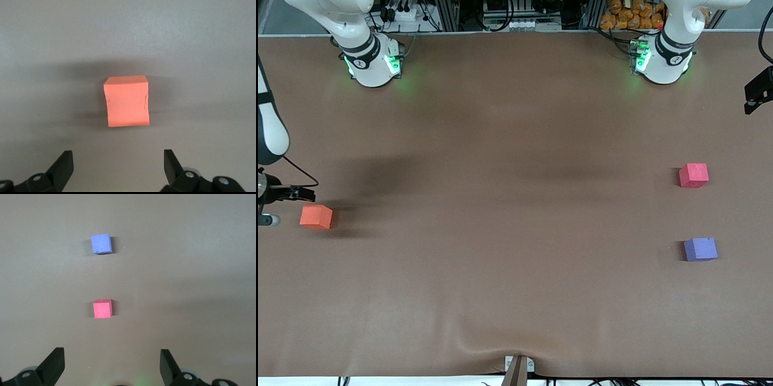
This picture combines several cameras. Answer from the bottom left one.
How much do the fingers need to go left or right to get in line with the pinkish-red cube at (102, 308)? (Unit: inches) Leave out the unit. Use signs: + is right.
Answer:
-2.5
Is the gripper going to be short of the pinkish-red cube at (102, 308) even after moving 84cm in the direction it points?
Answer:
No
